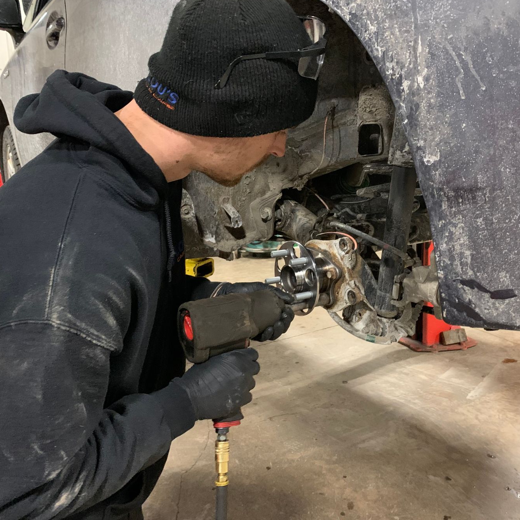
<question>Point column 15, row 264 to the black knit beanie at column 213, row 51, how far? Give it in cm. Format: JSON</question>
<answer>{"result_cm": 33.3}</answer>
<question>What's the depth of point column 81, row 108 in this frame? Give it in cm. Format: JSON</question>
<answer>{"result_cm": 73.4}</answer>
<question>Of the black knit beanie at column 213, row 51 and the black nitrile glove at column 221, row 383, which lies nearer to the camera? Format: JSON</question>
<answer>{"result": "black knit beanie"}</answer>
<question>How far does the red jack stand at column 436, row 329 lie from the point of view of this shot? Give it in cm. Format: JSON</question>
<answer>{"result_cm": 190.6}</answer>
<question>depth from camera for the sunglasses on hat brim at column 301, row 55
Give it in cm. Format: JSON</question>
<answer>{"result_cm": 74.6}</answer>
